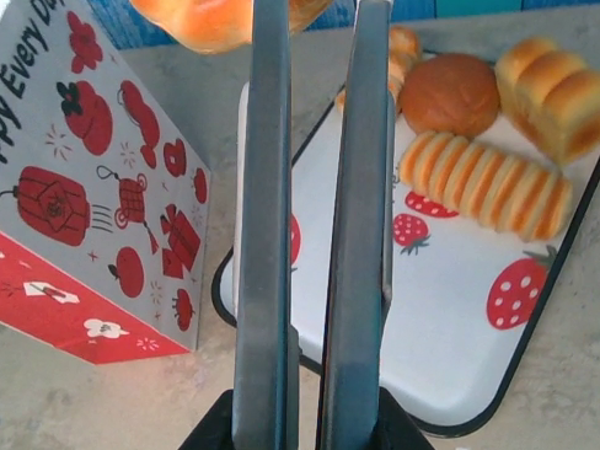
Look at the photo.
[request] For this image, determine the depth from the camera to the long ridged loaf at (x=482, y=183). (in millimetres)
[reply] 398 millimetres
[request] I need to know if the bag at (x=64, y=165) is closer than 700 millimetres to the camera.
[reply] Yes
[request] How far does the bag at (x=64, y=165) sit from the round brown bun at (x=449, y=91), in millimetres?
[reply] 329 millimetres
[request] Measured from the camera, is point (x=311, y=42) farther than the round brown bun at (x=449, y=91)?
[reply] Yes
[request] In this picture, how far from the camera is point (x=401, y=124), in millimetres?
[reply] 496 millimetres
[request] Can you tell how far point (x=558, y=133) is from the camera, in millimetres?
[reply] 386 millimetres
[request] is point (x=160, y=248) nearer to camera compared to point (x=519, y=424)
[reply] No
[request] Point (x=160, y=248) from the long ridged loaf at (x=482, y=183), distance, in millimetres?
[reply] 276 millimetres
